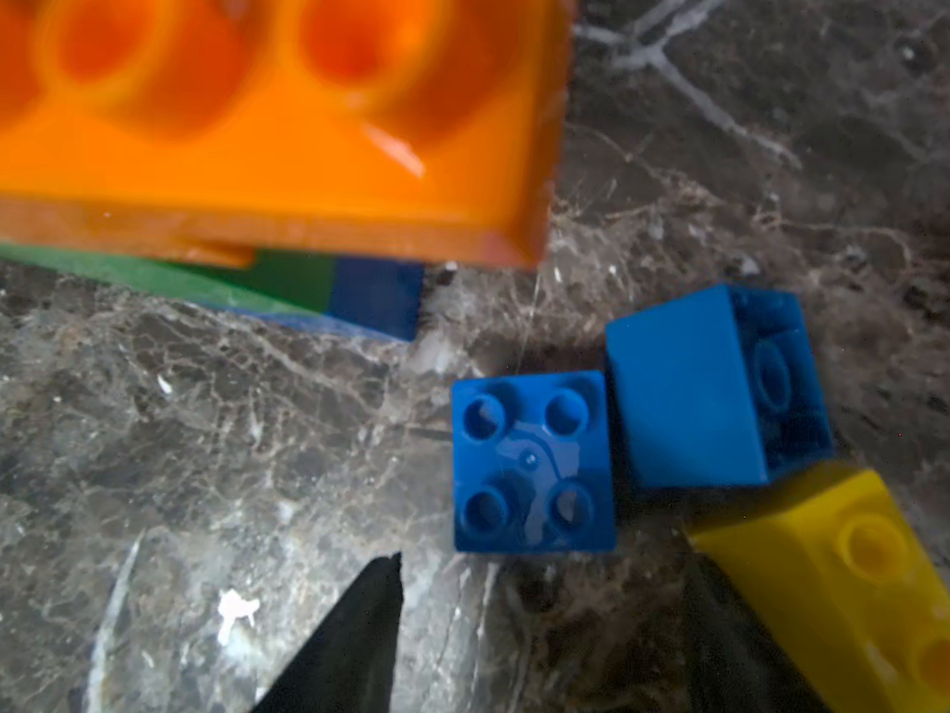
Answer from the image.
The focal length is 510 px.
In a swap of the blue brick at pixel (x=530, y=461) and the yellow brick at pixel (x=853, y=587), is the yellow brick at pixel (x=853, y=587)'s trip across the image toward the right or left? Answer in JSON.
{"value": "left"}

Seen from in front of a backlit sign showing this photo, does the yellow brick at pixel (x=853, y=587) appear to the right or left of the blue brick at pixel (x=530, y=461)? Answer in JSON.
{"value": "right"}

